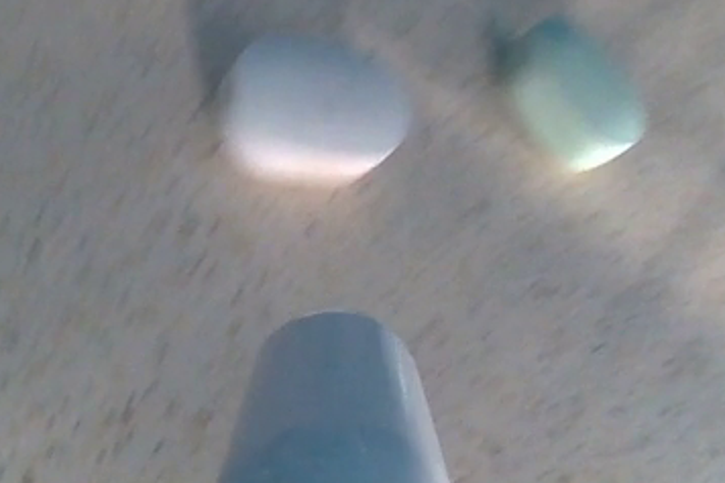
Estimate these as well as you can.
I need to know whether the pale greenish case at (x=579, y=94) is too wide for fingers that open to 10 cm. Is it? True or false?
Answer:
false
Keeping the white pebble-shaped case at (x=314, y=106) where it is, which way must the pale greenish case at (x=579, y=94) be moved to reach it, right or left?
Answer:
left
